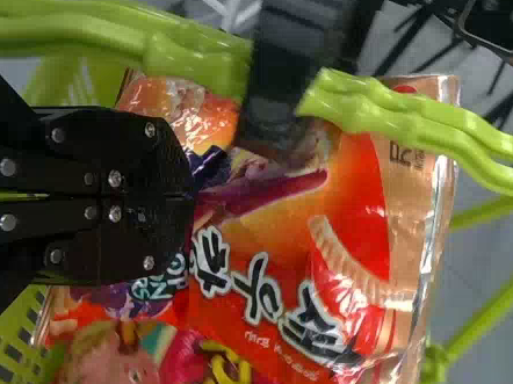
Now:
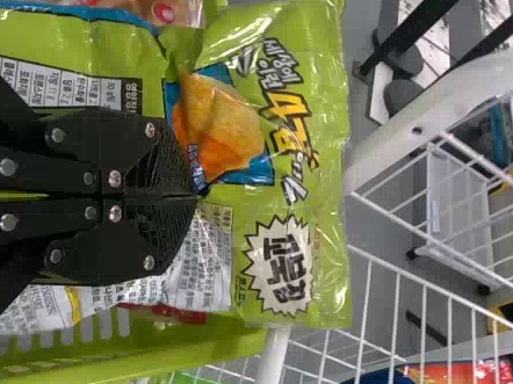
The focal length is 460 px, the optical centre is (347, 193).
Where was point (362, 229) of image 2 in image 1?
[500, 346]
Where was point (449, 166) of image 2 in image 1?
out of view
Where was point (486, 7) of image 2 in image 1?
out of view
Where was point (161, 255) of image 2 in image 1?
on the gripper
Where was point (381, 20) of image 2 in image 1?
out of view
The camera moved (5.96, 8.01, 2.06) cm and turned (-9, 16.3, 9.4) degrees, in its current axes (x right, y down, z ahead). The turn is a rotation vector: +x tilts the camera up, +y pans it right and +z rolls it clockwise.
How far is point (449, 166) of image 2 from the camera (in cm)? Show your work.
In image 1: out of view, so can't triangulate
Depth by eye ≈ 199.2 cm
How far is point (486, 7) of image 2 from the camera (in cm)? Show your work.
In image 1: out of view, so can't triangulate
Depth by eye ≈ 339.5 cm
